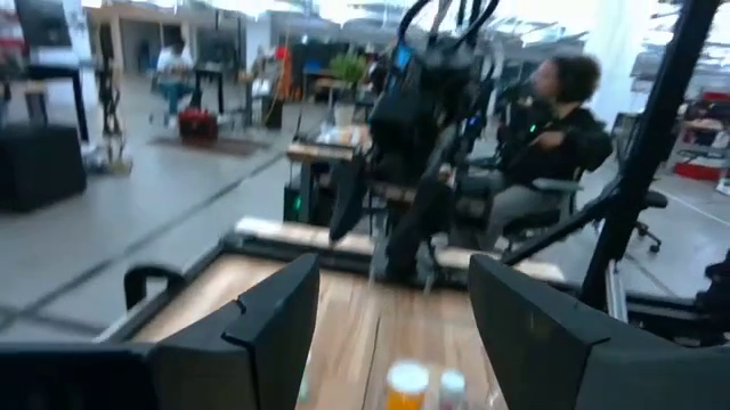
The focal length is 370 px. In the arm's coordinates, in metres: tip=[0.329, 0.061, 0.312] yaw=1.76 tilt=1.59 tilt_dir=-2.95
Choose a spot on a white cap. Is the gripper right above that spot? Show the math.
White cap: pixel (408, 371)
Going straight down, the gripper lands: below the image
Offset right in the image ~ 0.058 m
Offset up in the image ~ 0.238 m
Image right, in the arm's axes = (cos(yaw), sin(yaw)) = (cos(1.76), sin(1.76)) = (-0.188, 0.982)
Image up, in the arm's axes = (-sin(yaw), cos(yaw)) = (-0.982, -0.188)
Move = offset right * image right + offset up * image up = 0.058 * (-0.188, 0.982) + 0.238 * (-0.982, -0.188) = (-0.245, 0.012) m
Goal = tip + move = (0.329, 0.061) + (-0.245, 0.012) = (0.084, 0.073) m
Length of the move = sqrt((-0.245)**2 + 0.012**2) = 0.245 m
Lined up (within 0.02 m)? 0.245 >= 0.02, so no
